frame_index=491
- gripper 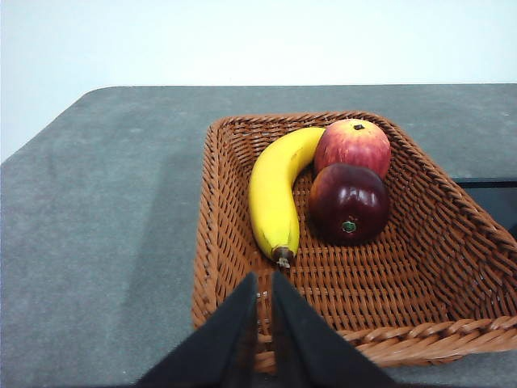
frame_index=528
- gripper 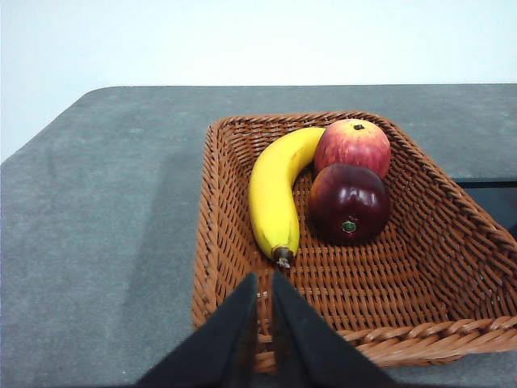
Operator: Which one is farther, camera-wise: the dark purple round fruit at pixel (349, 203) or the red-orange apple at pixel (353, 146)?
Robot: the red-orange apple
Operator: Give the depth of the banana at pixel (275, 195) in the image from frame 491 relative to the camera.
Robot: 294 millimeters
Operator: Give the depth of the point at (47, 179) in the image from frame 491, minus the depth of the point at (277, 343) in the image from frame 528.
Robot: 305 millimeters
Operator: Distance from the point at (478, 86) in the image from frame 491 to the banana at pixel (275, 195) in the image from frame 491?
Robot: 625 millimeters
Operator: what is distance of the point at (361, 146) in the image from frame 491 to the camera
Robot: 321 millimeters
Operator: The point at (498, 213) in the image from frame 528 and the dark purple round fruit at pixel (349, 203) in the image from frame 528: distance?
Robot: 182 millimeters
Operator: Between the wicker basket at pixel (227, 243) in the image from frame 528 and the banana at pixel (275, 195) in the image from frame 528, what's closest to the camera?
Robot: the wicker basket
